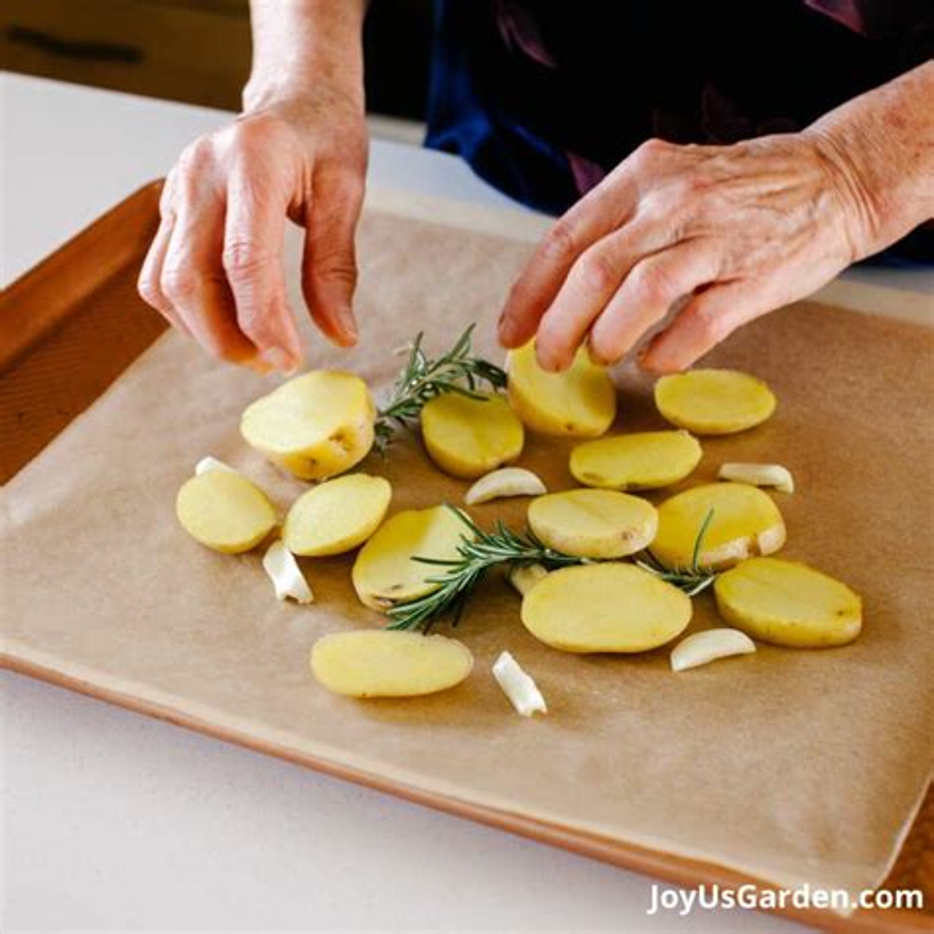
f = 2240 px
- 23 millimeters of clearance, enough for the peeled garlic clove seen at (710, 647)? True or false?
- true
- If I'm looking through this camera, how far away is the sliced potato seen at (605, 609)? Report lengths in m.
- About 0.796 meters.
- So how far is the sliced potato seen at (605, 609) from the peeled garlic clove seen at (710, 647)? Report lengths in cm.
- Roughly 3.9 centimeters.
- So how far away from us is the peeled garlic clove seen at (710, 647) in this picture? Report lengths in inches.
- It's roughly 31.3 inches from the lens.
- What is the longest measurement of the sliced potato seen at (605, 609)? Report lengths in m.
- Estimated 0.060 meters.
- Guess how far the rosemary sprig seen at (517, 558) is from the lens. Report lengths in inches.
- Roughly 32.5 inches.
